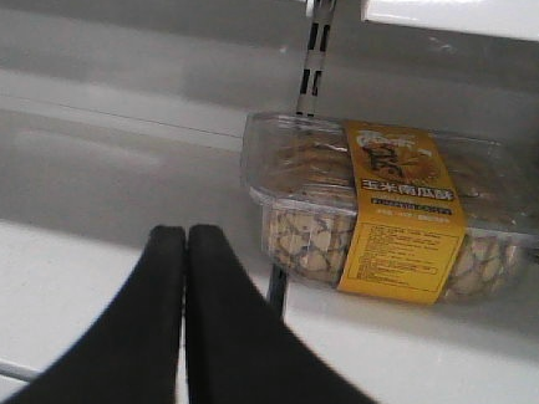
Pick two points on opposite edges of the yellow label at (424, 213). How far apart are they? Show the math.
True size ≈ 7.5 cm
Opposite edges: (358, 211), (465, 215)
Size in pixels = sqrt((465 - 358)^2 + (215 - 211)^2) = 107 px
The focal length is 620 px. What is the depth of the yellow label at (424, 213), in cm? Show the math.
Depth = focal length * true size / size in pixels = 620 * 7.5 / 107 = 43.5 cm
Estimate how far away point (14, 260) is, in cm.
50.6
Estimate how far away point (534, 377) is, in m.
0.43
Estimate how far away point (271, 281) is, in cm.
50.6
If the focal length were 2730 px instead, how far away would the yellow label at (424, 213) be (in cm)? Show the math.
Depth = focal length * true size / size in pixels = 2730 * 7.5 / 107 = 191.4 cm
